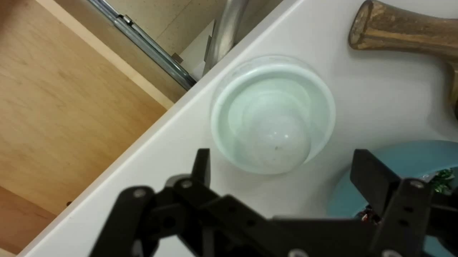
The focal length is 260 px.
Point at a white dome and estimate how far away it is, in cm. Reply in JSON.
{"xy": [278, 142], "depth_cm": 18.3}
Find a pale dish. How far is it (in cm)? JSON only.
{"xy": [234, 124], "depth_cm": 22.6}
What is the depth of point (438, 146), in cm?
21.8
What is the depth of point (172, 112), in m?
0.247
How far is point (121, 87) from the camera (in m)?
0.389
